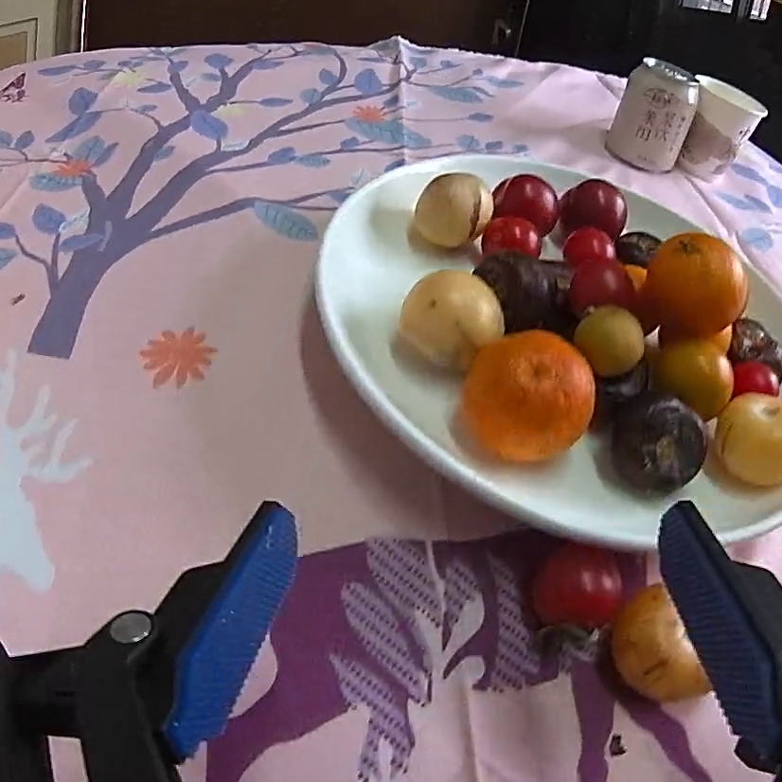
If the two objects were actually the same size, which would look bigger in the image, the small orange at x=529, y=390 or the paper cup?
The small orange.

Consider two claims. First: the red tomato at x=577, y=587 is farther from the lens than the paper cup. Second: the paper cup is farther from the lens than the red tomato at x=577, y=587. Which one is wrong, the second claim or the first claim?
The first claim.

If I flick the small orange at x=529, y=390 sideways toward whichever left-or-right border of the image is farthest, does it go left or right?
Left.

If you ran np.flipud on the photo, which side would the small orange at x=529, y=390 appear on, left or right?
Right.

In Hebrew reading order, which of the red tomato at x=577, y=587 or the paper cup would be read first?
The paper cup.

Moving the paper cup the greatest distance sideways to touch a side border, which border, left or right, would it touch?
Left.

